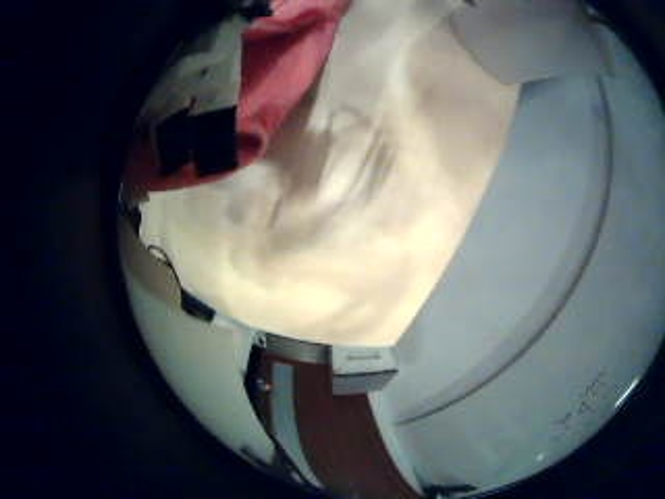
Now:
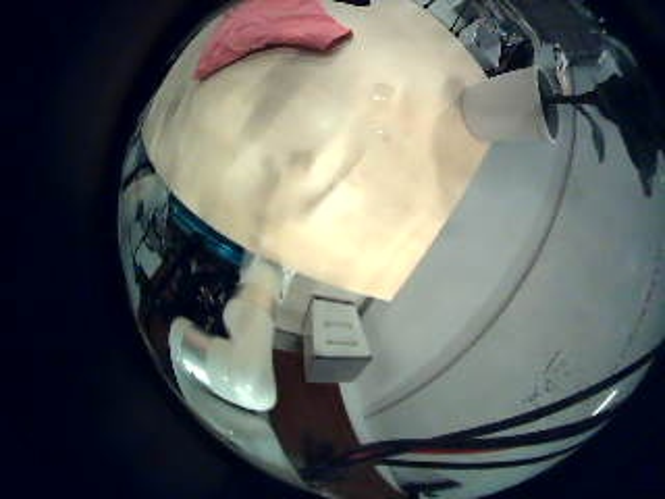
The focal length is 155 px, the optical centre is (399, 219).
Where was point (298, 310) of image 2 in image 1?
hidden
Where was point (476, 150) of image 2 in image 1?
[501, 99]
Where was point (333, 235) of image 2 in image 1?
[272, 290]
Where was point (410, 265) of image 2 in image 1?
[412, 307]
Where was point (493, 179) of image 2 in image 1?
[522, 150]
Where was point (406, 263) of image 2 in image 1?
[404, 307]
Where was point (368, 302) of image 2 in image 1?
hidden
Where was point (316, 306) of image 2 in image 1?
hidden
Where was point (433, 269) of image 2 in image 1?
[458, 273]
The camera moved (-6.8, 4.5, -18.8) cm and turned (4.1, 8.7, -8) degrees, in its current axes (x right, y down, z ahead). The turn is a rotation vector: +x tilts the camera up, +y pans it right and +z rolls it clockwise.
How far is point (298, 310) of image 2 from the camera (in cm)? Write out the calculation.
In image 1: hidden, so can't triangulate
Depth: about 105.9 cm
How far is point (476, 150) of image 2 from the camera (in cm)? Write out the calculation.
In image 1: (501, 99)
Lens distortion: too large to triangulate
Depth: about 40.3 cm
